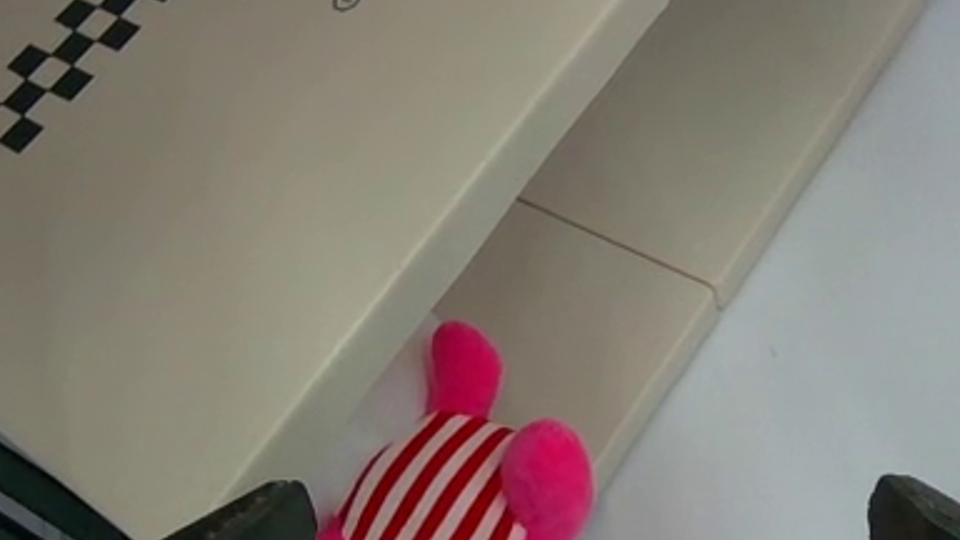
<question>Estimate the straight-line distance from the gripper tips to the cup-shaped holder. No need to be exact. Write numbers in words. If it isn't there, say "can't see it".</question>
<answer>can't see it</answer>
<question>Give the pixel coordinates of a magenta striped doll. If it isn't there, say "can't see it".</question>
<answer>(456, 503)</answer>
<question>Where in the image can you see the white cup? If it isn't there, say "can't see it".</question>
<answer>can't see it</answer>
